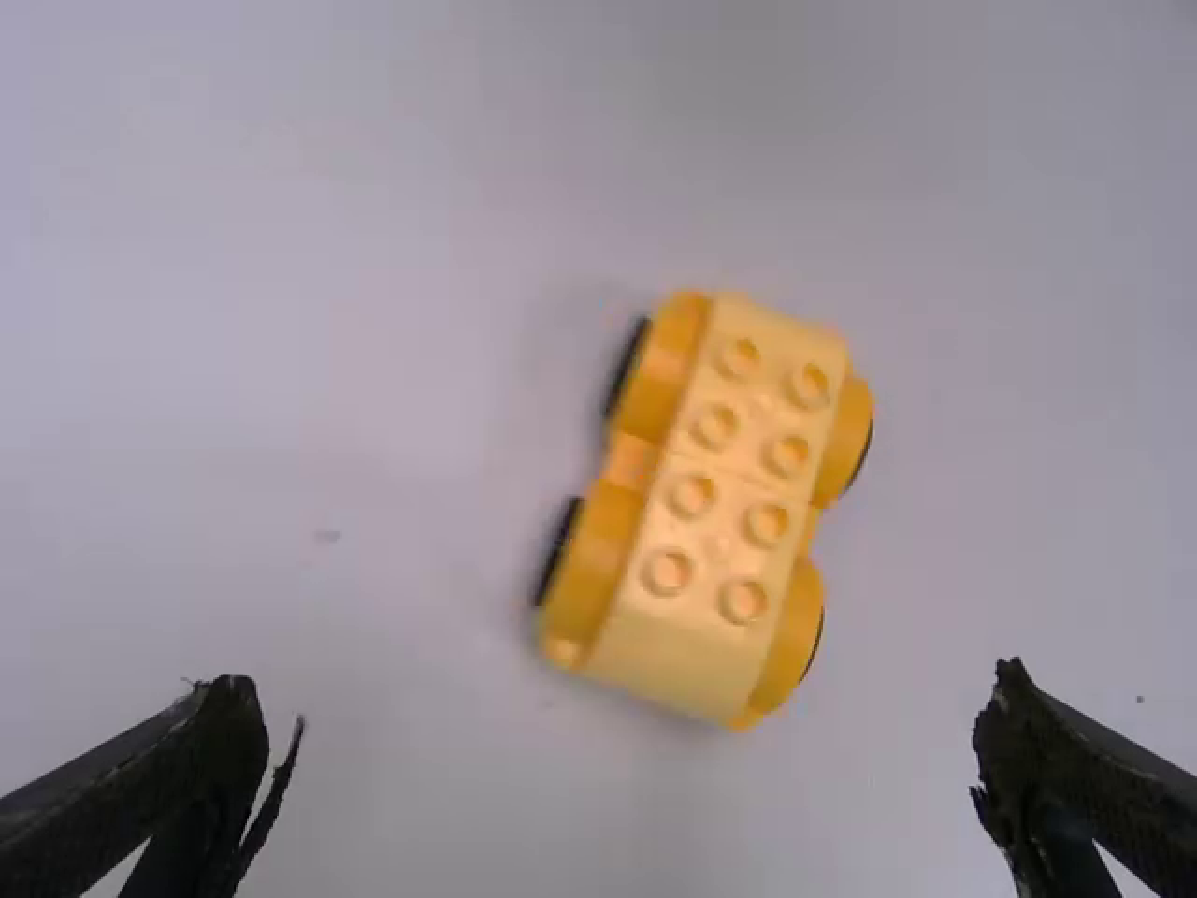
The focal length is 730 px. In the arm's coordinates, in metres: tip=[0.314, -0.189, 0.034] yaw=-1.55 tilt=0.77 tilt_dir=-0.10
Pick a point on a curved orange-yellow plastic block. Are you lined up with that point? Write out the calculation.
Curved orange-yellow plastic block: at (683, 599)
Spot straight below the gripper: (579, 708)
Offset right in the picture ≈ 0.016 m
Offset up in the picture ≈ 0.021 m
Picture right, in the arm's axes = (cos(yaw), sin(yaw)) = (cos(-1.55), sin(-1.55)) = (0.021, -1.000)
Picture up, in the arm's axes = (-sin(yaw), cos(yaw)) = (1.000, 0.021)
Move = offset right × picture right + offset up × picture up = 0.016 × (0.021, -1.000) + 0.021 × (1.000, 0.021) = (0.021, -0.016) m
New position = tip + move = (0.314, -0.189) + (0.021, -0.016) = (0.335, -0.205) m
Distance to move = √(0.021² + (-0.016)²) = 0.026 m
Lined up (within 0.02 m)? 0.026 ≥ 0.02, so no
